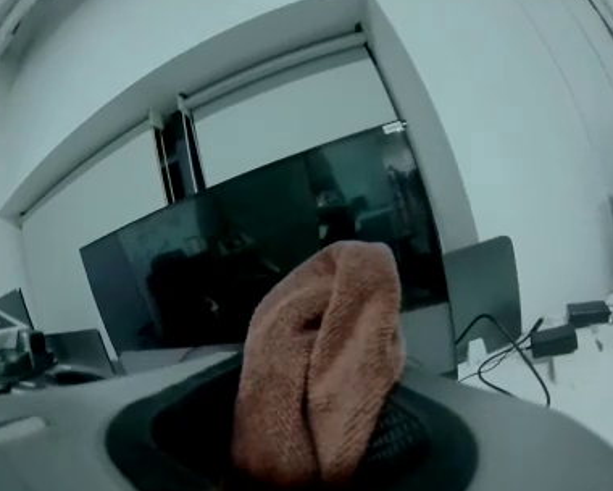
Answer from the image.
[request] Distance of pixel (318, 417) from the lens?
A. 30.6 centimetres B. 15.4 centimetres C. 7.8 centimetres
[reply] C. 7.8 centimetres
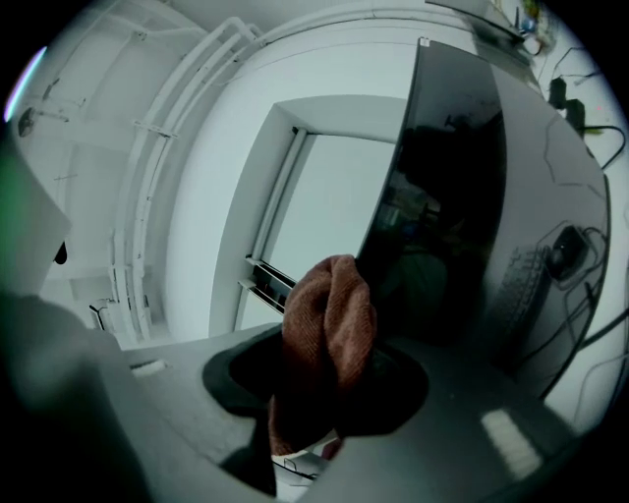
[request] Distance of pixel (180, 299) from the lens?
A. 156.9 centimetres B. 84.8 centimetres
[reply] B. 84.8 centimetres
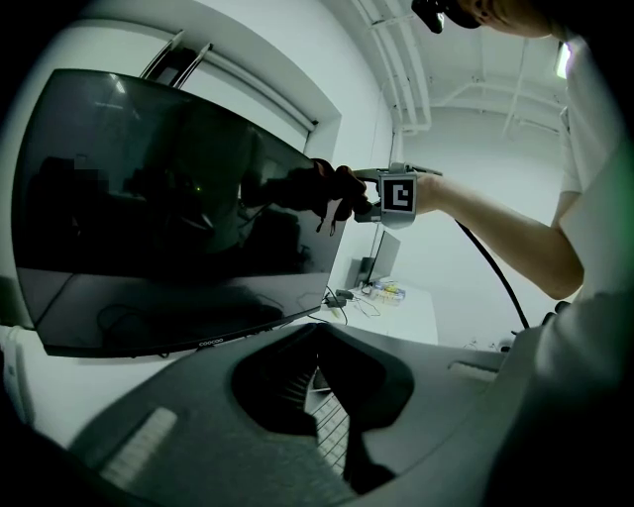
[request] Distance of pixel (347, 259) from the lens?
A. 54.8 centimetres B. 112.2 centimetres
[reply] B. 112.2 centimetres
